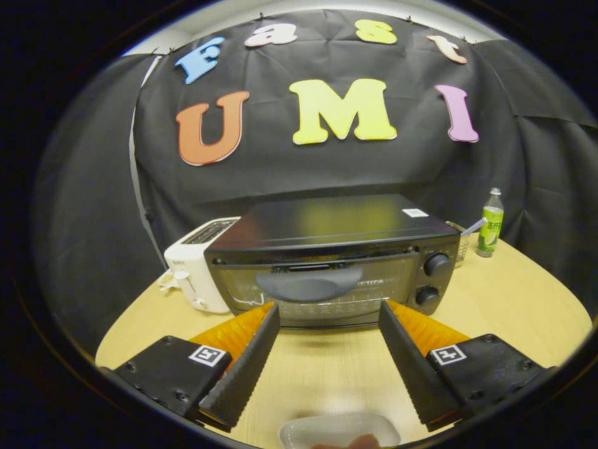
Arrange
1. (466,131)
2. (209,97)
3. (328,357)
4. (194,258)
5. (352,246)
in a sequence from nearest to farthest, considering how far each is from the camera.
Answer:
1. (352,246)
2. (328,357)
3. (194,258)
4. (466,131)
5. (209,97)

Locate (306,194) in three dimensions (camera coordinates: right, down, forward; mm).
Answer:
(23, -108, 618)

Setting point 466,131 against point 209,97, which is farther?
point 209,97

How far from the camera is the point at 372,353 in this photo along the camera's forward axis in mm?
211

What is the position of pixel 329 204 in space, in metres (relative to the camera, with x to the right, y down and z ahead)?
(0.056, -0.042, 0.364)

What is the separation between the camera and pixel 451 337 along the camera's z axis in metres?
0.066

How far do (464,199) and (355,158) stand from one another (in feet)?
1.517

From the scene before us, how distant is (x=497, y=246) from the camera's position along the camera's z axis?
36.0 centimetres

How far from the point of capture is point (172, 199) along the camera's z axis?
2.213 feet

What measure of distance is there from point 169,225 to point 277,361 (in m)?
0.754

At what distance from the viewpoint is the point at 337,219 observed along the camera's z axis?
0.274 m

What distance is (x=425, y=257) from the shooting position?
0.195 meters

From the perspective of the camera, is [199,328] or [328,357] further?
[199,328]

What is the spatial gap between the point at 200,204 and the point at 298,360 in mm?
646

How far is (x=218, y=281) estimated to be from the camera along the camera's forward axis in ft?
0.794

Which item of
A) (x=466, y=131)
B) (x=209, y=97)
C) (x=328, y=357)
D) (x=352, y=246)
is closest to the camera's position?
(x=352, y=246)

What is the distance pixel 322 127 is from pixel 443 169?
0.451 metres

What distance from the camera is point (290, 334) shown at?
27.7 centimetres

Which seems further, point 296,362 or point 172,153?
point 172,153

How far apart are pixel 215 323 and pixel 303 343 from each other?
0.583 ft

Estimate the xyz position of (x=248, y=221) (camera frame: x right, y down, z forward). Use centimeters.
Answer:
(-8.4, -0.7, 32.3)

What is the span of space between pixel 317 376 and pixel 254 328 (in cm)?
18.2

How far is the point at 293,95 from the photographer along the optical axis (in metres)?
0.552
